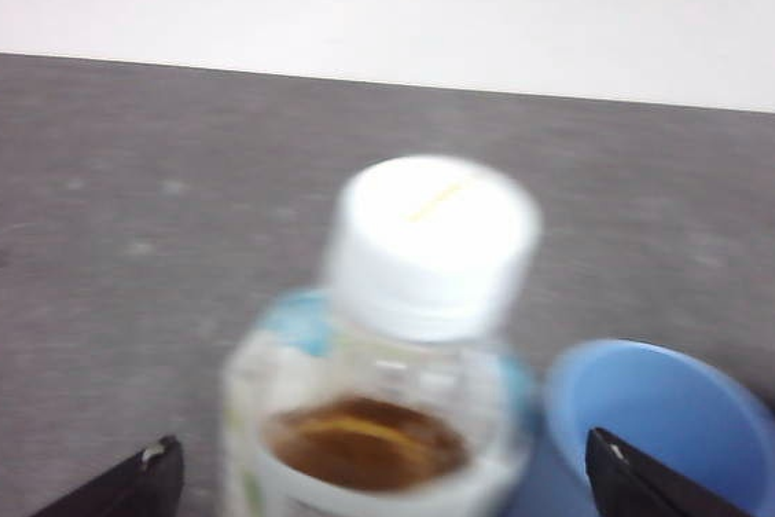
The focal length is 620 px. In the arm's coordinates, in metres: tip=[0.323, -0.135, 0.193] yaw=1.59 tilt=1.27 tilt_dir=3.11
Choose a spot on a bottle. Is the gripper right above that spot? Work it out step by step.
Bottle: at (378, 437)
Where the gripper would land: (391, 450)
Offset right in the picture ≈ -0.003 m
Offset up in the picture ≈ 0.001 m
Picture right, in the arm's axes = (cos(yaw), sin(yaw)) = (cos(1.59), sin(1.59)) = (-0.019, 1.000)
Picture up, in the arm's axes = (-sin(yaw), cos(yaw)) = (-1.000, -0.019)
Move = offset right * picture right + offset up * picture up = -0.003 * (-0.019, 1.000) + 0.001 * (-1.000, -0.019) = (-0.001, -0.003) m
Goal = tip + move = (0.323, -0.135) + (-0.001, -0.003) = (0.322, -0.138) m
Length of the move = sqrt((-0.001)^2 + (-0.003)^2) = 0.003 m
Lined up (within 0.02 m)? 0.003 < 0.02, so yes
